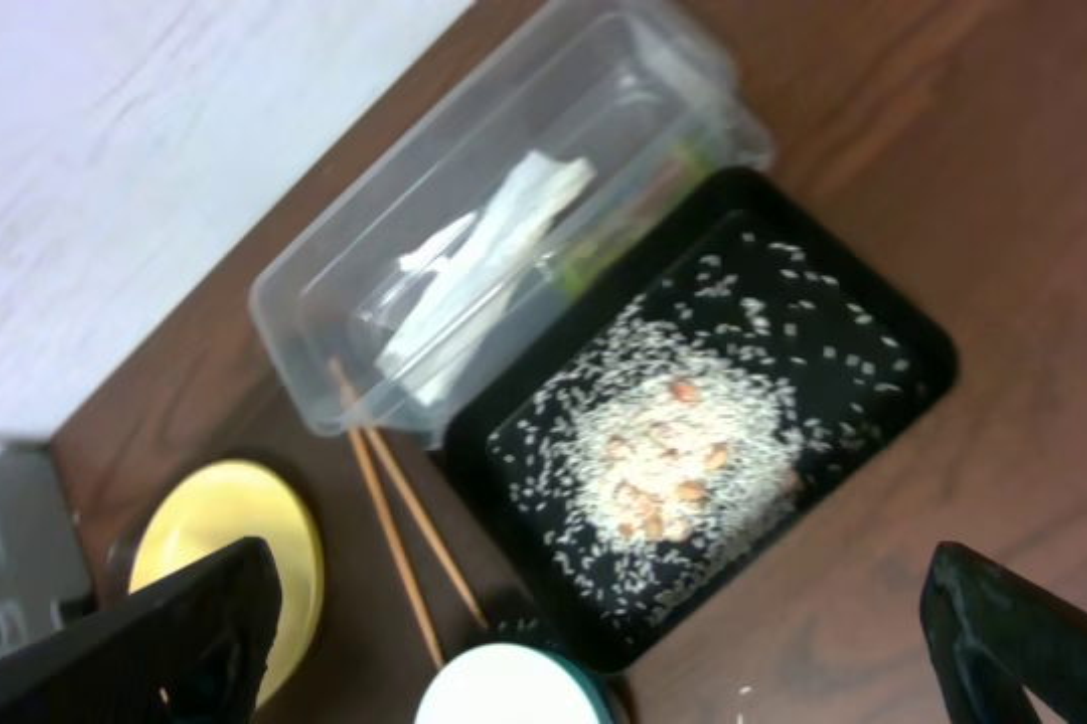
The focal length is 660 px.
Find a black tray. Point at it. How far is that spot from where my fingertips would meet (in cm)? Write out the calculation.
Where the fingertips would meet: pixel (590, 598), depth ~ 9.5 cm
Black tray: pixel (733, 222), depth ~ 43.0 cm
Ahead = object depth - fingertip depth = 43.0 - 9.5 = 33.5 cm
Right of the fingertips ~ 9.4 cm
Down from the fingertips ~ -12.5 cm
Total distance = sqrt(ahead**2 + right**2 + down**2) = sqrt(33.5**2 + 9.4**2 + (-12.5)**2) = 37.0 cm
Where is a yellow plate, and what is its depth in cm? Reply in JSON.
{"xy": [232, 501], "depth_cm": 51.2}
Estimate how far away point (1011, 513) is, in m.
0.343
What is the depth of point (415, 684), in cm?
43.5
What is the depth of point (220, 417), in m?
0.554
